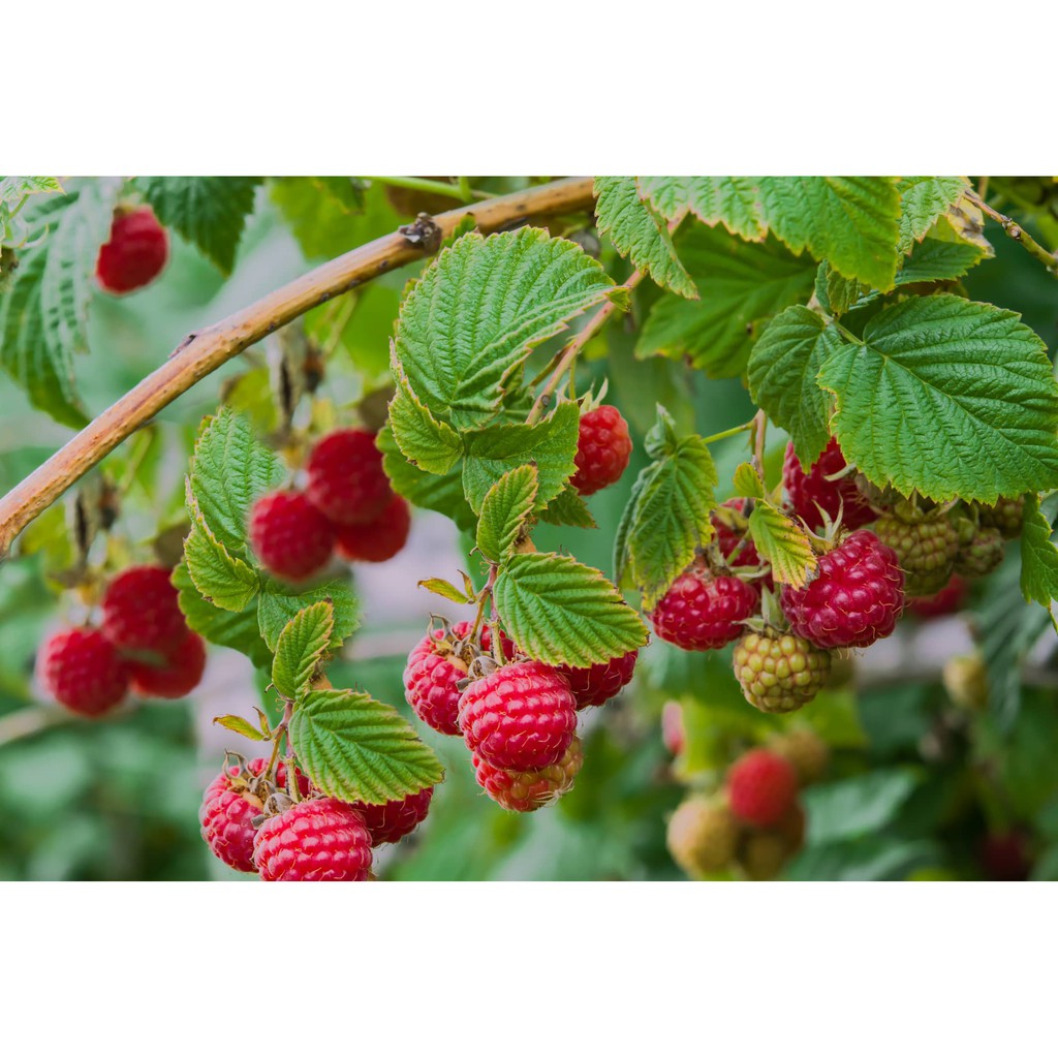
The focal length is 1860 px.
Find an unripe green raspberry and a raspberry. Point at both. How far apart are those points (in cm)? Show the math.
Unripe green raspberry: pixel (780, 670), depth ≈ 32.0 cm
Raspberry: pixel (848, 595), depth ≈ 31.2 cm
Gap across the image ≈ 1.7 cm
Depth gap = 32.0 - 31.2 = 0.8 cm
Distance = sqrt(gap across the image^2 + depth gap^2) = sqrt(1.7^2 + 0.8^2) = 1.9 cm
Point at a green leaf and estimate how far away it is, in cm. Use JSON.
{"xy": [491, 316], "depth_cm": 31.1}
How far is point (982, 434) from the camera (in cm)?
31.4
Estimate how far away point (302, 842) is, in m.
0.299
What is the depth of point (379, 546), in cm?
40.9
